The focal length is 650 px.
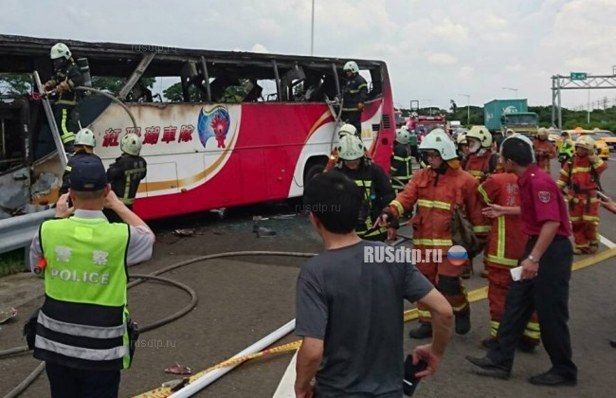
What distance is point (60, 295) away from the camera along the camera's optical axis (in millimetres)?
2947

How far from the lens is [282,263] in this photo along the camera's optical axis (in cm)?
852

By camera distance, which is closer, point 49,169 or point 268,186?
point 49,169

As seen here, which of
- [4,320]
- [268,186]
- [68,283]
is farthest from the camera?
[268,186]

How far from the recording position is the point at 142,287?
7328 millimetres

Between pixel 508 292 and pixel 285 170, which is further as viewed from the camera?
pixel 285 170

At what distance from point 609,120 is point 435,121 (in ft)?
123

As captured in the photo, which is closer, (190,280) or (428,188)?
(428,188)

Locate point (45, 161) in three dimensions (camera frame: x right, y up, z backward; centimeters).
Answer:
(-361, 51, -892)

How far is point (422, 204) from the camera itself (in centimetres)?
567

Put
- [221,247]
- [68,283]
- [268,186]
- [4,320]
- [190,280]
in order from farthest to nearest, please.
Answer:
[268,186] → [221,247] → [190,280] → [4,320] → [68,283]

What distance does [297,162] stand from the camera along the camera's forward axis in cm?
1215

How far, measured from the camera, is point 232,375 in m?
4.79

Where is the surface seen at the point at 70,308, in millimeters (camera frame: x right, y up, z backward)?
(-1074, -495, -2941)

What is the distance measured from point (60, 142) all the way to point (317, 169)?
5.12 metres

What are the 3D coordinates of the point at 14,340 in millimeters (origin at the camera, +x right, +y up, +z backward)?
(-2530, -1222, -5609)

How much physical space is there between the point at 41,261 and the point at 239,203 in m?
8.19

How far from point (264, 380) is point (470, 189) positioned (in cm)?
241

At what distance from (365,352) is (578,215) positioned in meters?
7.93

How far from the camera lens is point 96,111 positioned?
934cm

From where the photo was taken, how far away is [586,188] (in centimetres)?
952

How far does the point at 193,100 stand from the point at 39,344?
27.7ft

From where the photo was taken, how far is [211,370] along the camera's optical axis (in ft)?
15.5
